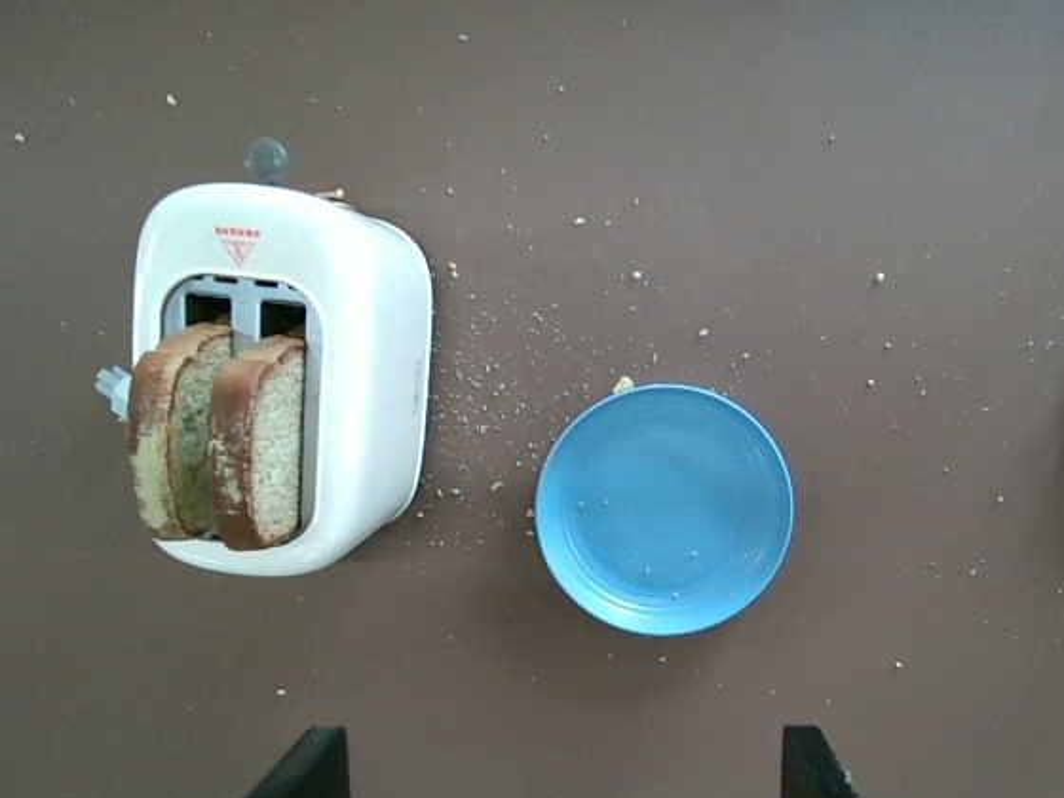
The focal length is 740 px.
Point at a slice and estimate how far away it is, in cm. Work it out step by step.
Location: (255, 445)
Endpoints: (251, 548), (258, 343)
Size in pixels = √((258 - 251)² + (548 - 343)²) = 205 px
Physical size ≈ 10.3 cm
Distance from the camera = focal length · physical size / size in pixels = 740 · 10.3 / 205 = 37.2 cm
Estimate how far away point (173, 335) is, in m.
0.371
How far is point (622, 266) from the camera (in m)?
0.550
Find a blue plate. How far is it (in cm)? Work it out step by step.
Location: (665, 494)
Endpoints: (536, 509), (793, 509)
Size in pixels = 793 - 536 = 257 px
Physical size ≈ 19.5 cm
Distance from the camera = focal length · physical size / size in pixels = 740 · 19.5 / 257 = 56.1 cm
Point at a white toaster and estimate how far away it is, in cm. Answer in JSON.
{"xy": [276, 257], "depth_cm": 39.1}
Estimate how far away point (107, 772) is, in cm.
61.7
